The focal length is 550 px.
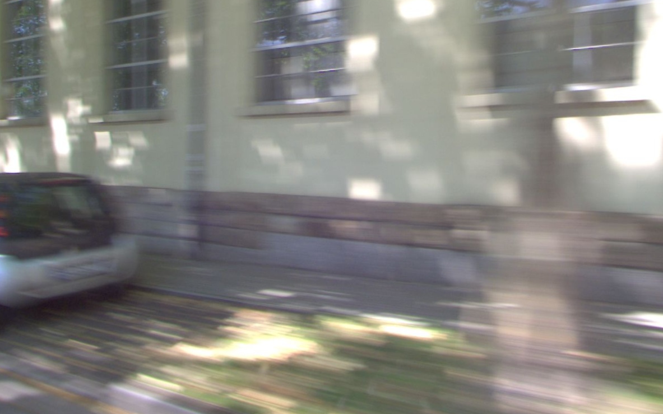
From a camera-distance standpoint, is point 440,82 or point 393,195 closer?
point 440,82

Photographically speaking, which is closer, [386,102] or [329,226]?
[386,102]

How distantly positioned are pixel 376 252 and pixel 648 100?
136 inches

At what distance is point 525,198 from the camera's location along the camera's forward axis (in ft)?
9.97

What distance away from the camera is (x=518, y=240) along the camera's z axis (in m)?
3.07

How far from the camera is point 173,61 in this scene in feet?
29.6

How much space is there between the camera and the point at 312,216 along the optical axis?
753 centimetres

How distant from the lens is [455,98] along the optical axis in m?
6.39

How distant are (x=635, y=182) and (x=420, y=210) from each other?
2.33 meters

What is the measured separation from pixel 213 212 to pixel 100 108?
3.47 m

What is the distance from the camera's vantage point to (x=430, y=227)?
662cm

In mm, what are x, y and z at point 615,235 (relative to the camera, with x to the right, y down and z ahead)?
(2872, 276, 5523)

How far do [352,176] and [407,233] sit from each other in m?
1.11

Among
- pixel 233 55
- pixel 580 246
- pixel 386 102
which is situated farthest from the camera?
pixel 233 55

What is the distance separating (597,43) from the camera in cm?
290

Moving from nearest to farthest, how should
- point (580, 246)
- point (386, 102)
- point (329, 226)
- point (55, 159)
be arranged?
point (580, 246), point (386, 102), point (329, 226), point (55, 159)

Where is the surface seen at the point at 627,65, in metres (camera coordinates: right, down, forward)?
(3.21, -1.48, 5.81)

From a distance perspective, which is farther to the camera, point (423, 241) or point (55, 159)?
point (55, 159)

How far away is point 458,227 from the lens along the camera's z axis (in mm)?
6413

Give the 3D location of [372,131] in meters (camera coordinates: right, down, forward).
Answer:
(0.54, -0.93, 7.02)

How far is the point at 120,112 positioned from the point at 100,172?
3.99 feet

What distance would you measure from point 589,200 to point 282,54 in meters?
6.29

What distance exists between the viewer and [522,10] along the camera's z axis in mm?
3058
